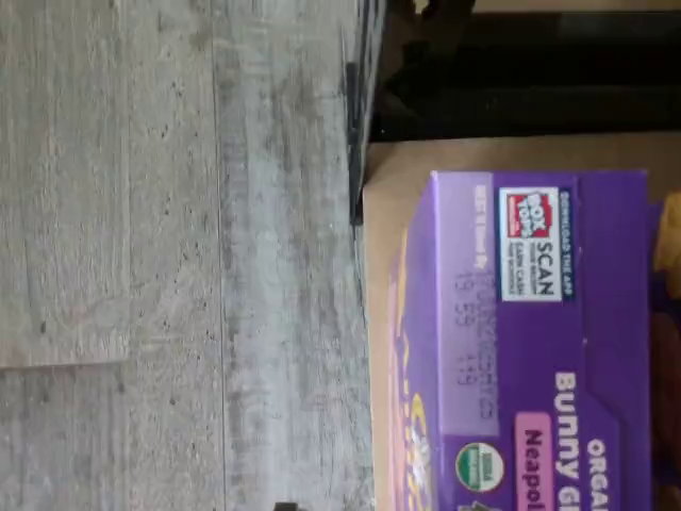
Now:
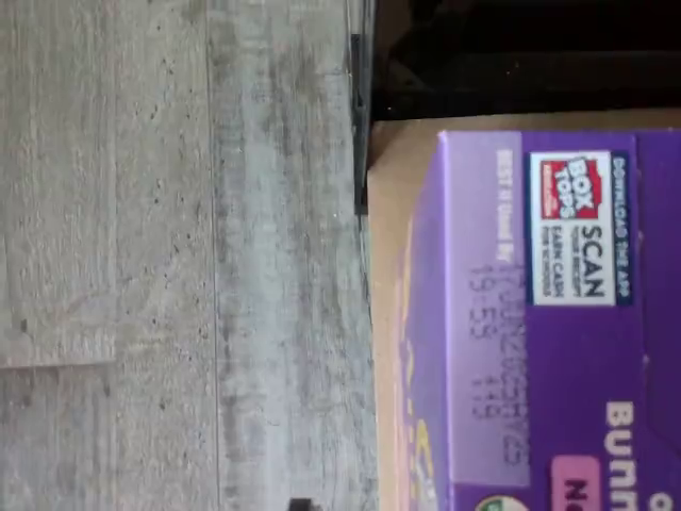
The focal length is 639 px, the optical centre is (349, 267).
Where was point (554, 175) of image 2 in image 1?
[517, 205]
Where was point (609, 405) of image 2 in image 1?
[557, 374]
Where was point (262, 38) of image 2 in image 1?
[264, 64]
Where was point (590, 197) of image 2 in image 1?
[543, 221]
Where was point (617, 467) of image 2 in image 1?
[564, 421]
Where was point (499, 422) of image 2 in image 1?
[476, 387]
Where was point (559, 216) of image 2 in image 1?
[520, 235]
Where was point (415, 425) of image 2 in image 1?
[411, 400]
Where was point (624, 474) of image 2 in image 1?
[569, 425]
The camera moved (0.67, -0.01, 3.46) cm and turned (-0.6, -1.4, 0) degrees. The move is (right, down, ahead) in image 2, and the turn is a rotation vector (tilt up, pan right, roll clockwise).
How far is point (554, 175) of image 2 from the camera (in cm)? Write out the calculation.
In image 1: (517, 205)
Lens distortion: small
With the camera's turn undone = (517, 205) rotated by (0.6, 1.4, 0) degrees = (534, 198)
Parallax in y = 198 - 175 = 23 px
Pixels from centre = 198 - 267 = -69 px
Depth = (focal length * move down - pixels from centre * move ahead) / parallax = (639 * (-0.01) - (-69) * 3.46) / 23 = (-6.39 - (-238.74)) / 23 = 232.35 / 23 = 10.1 cm
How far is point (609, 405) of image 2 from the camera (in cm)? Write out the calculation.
In image 1: (557, 374)
Lens distortion: small
With the camera's turn undone = (557, 374) rotated by (0.6, 1.4, 0) degrees = (574, 368)
Parallax in y = 368 - 405 = -37 px
Pixels from centre = 368 - 267 = 101 px
Depth = (focal length * move down - pixels from centre * move ahead) / parallax = (639 * (-0.01) - 101 * 3.46) / (-37) = (-6.39 - 349.46) / (-37) = -355.85 / (-37) = 9.6 cm
